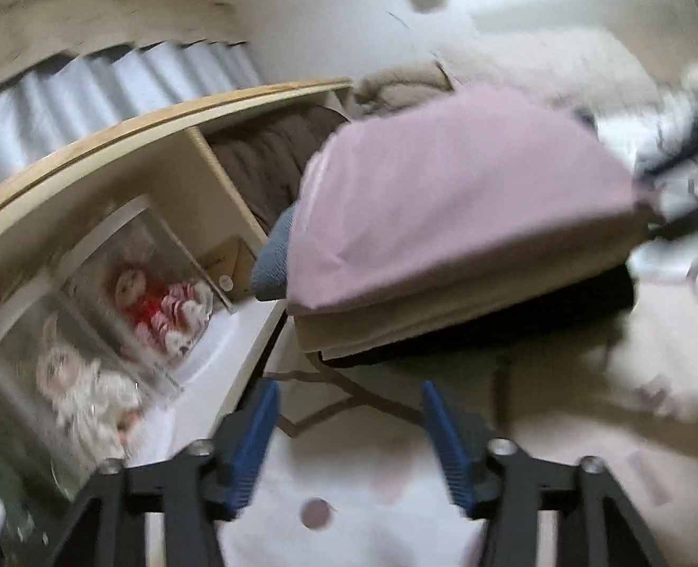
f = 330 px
**Question:** Estimate the distance from the camera to the folded pink garment located at <452, 198>. I need it in millimetres.
**Answer:** 182 millimeters

**Question:** Depth ordering question: the pale patterned blanket located at <378, 537> in front of the spot at pixel <462, 142> relative to the camera? (Y/N)
**Answer:** Y

**Question:** Please compute the straight-line distance between the pale patterned blanket located at <378, 537> and the folded pink garment located at <452, 198>. I need it in millimetres.
**Answer:** 202 millimeters

**Question:** Distance of the wooden shelf located at <102, 150> from the lens, in millimetres?
**Answer:** 222 millimeters

**Question:** How far from the camera would you say the spot at pixel <470, 55> is, in millimetres?
**Answer:** 734 millimeters

**Question:** What's the difference between how far the spot at pixel <441, 172> is and how far the spot at pixel <367, 534> is from the camera, in millimetres?
**Answer:** 58 millimeters

**Question:** What depth does the camera see the spot at pixel <365, 513> at, in millimetres?
**Answer:** 159 millimeters

**Question:** How far into the scene is the spot at pixel <422, 54>, counting from the camera, in millimetres?
**Answer:** 1015 millimeters

